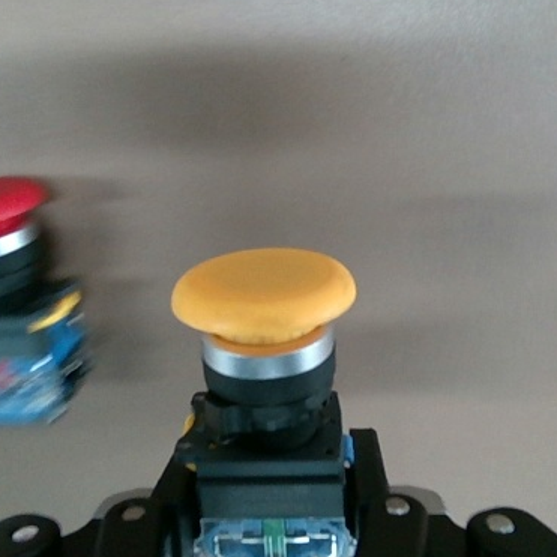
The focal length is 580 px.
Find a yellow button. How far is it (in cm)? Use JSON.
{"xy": [269, 296], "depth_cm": 11.9}
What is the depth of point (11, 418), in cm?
19.3
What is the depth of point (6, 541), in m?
0.104
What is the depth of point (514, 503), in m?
0.240
